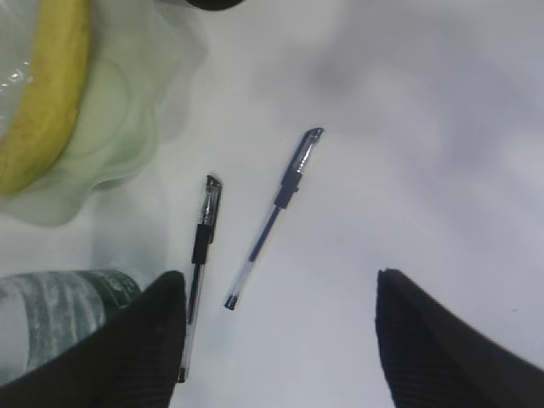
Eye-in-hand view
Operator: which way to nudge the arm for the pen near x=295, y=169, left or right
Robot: right
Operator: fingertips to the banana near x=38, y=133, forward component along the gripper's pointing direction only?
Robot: 21.3 centimetres
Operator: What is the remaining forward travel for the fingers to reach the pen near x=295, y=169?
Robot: 20.2 centimetres
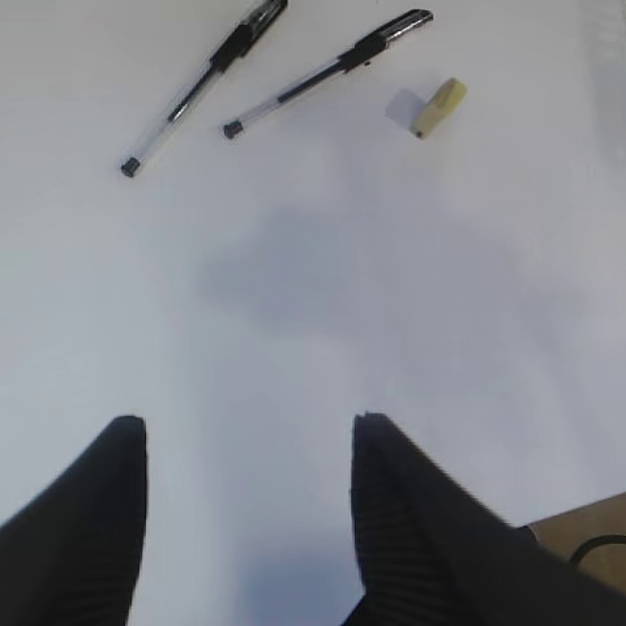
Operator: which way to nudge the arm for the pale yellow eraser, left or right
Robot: right
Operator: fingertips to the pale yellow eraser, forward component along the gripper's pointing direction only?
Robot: 26.9 centimetres
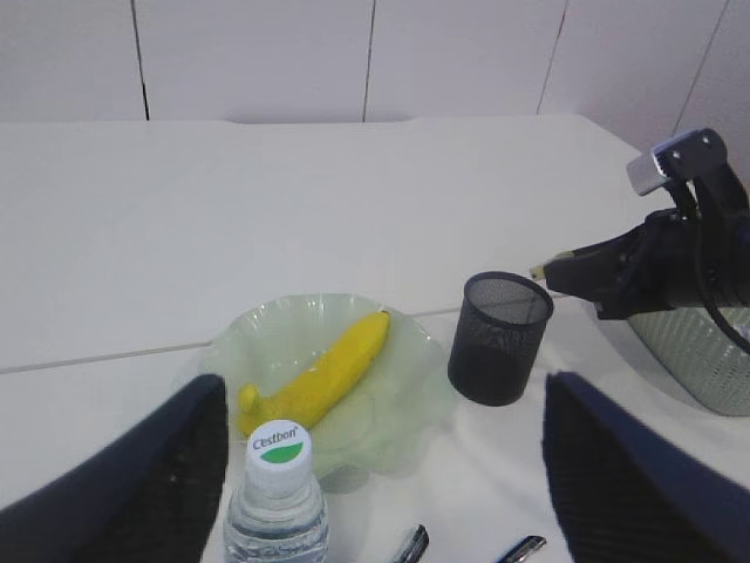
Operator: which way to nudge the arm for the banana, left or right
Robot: left
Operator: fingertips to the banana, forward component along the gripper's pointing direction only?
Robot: 32.3 centimetres
